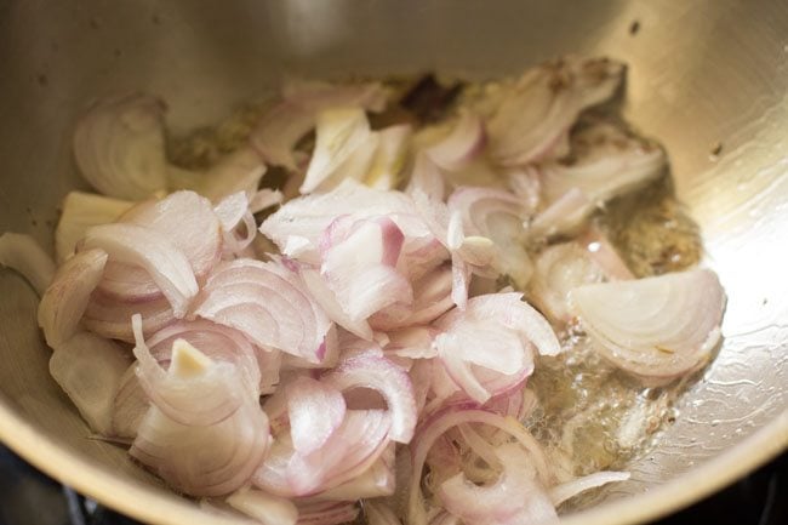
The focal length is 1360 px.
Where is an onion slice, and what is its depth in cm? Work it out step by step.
Position in the image: (654, 321)
Endpoints: (580, 320), (720, 321)
Apparent size = √((720 − 580)² + (321 − 320)²) = 140 px
Physical size ≈ 3.3 cm
Depth = focal length × physical size ÷ apparent size = 1360 × 3.3 ÷ 140 = 32.1 cm
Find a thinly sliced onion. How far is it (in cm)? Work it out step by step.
Position in the image: (327, 209)
Endpoints: (260, 230), (412, 203)
Apparent size = √((412 − 260)² + (230 − 203)²) = 154 px
Physical size ≈ 3.6 cm
Depth = focal length × physical size ÷ apparent size = 1360 × 3.6 ÷ 154 = 31.8 cm
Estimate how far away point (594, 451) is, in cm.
30.9
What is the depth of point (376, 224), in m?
0.30
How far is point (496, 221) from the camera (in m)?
0.34
